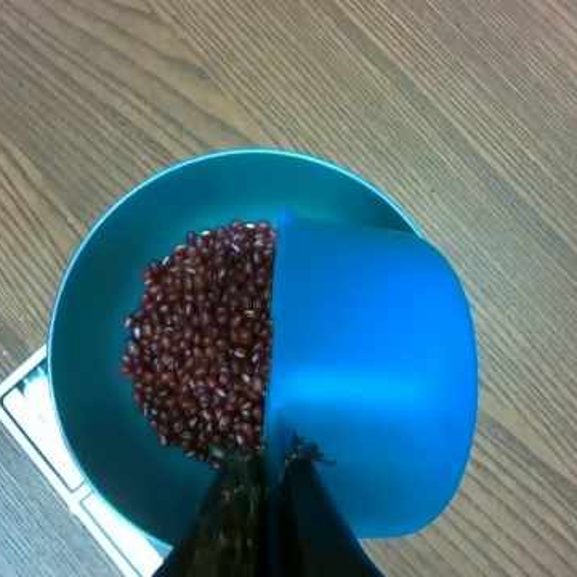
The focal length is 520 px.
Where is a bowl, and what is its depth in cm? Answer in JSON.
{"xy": [229, 185], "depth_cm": 23.7}
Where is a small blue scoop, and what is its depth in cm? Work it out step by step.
Position in the image: (372, 393)
Edge pixels: (271, 373), (477, 386)
Size in the image = √((477 - 271)² + (386 - 373)²) = 206 px
Real size ≈ 4.1 cm
Depth = focal length × real size / size in the image = 520 × 4.1 / 206 = 10.3 cm
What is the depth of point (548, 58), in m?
0.326
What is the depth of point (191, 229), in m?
0.262
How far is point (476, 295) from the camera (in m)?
0.314
